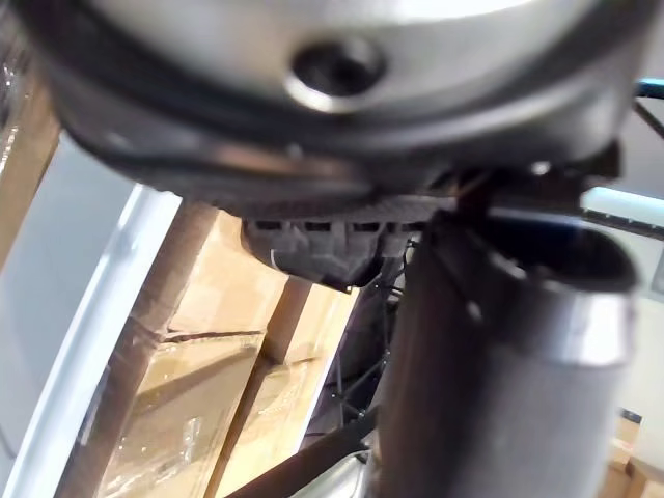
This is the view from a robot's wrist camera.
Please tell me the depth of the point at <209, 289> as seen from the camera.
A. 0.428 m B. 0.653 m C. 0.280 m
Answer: C. 0.280 m
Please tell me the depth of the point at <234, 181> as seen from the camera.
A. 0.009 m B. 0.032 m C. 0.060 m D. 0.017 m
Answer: C. 0.060 m
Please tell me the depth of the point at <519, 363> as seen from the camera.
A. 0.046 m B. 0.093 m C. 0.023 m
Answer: A. 0.046 m
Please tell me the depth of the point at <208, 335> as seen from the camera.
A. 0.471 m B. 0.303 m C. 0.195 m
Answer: B. 0.303 m
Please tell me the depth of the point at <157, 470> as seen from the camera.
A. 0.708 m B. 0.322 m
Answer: B. 0.322 m
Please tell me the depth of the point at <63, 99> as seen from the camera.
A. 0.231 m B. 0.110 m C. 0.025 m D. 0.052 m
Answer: D. 0.052 m
